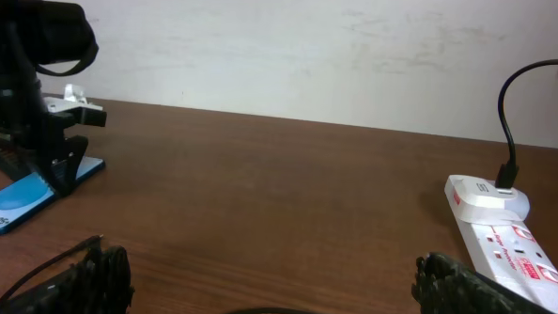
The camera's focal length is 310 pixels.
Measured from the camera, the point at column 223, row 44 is 59.5cm away.
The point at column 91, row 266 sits 7.7cm from the camera.
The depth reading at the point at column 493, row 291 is 6.8cm.
